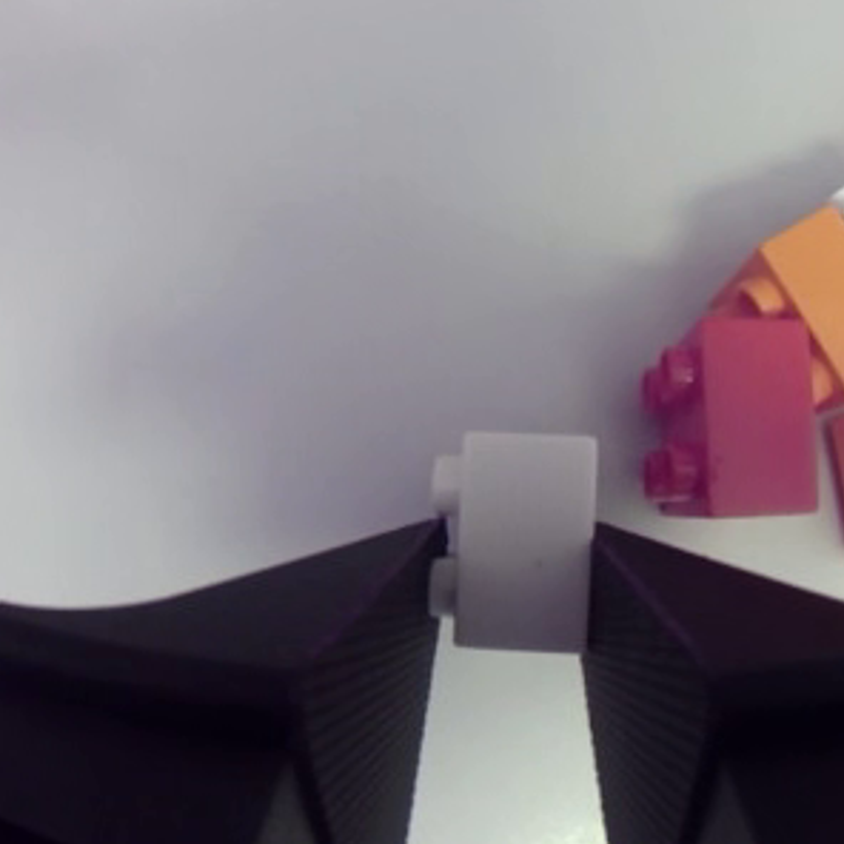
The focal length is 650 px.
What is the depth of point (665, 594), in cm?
6.1
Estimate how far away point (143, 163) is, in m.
0.141
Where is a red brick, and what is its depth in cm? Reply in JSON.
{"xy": [728, 412], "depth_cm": 9.6}
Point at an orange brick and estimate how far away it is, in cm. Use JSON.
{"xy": [842, 297], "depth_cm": 10.0}
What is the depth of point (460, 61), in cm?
14.7
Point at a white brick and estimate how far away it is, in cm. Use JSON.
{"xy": [520, 540], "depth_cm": 8.7}
